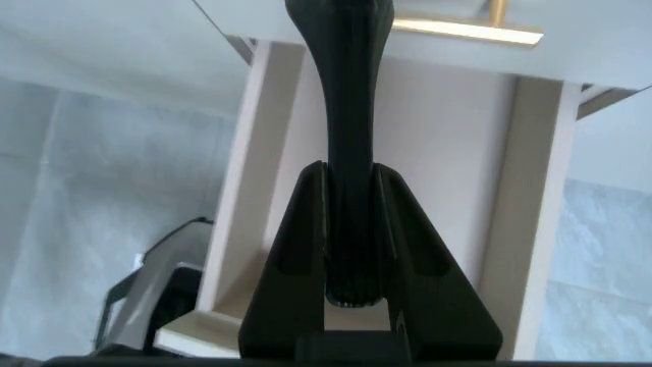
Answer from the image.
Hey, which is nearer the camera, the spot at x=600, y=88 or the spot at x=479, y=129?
The spot at x=600, y=88.

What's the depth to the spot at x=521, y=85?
46.8 centimetres.

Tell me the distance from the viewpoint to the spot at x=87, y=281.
105.2 centimetres.

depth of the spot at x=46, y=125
104.1 centimetres.

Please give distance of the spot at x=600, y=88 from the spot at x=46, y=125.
134.5 centimetres.

